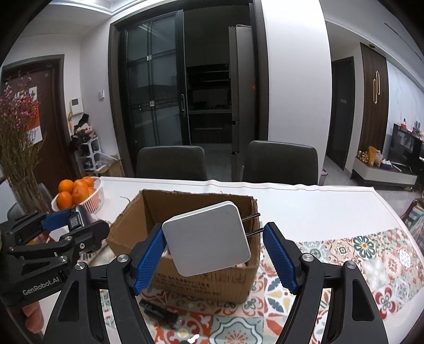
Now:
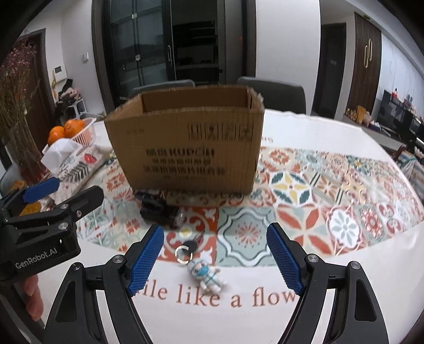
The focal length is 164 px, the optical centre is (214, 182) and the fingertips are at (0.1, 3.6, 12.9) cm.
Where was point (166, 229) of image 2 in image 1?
[166, 328]
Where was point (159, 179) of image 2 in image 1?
[161, 285]
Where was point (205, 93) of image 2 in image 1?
[208, 199]
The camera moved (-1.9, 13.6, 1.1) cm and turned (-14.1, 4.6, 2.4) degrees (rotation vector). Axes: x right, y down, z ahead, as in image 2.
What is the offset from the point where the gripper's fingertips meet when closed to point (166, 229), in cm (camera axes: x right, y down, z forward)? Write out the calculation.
Match in image 1: (166, 328)
Lens distortion: too large to triangulate
Depth by eye ≈ 23.2 cm
Right of the camera ≈ -7.3 cm
Down from the camera ≈ 7.1 cm
Offset = (right, down, depth) − fingertips = (-7.3, 7.1, 23.2) − (0.1, 3.6, 12.9) = (-7.4, 3.5, 10.3) cm
Between the fingers? no
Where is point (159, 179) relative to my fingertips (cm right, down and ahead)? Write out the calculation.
Match in image 1: (161, 285)
Lens distortion: too large to triangulate
Depth by eye ≈ 26.9 cm
Right of the camera ≈ -9.4 cm
Down from the camera ≈ -0.4 cm
Offset = (right, down, depth) − fingertips = (-9.4, -0.4, 26.9) − (0.1, 3.6, 12.9) = (-9.5, -4.0, 14.0) cm
Between the fingers? no
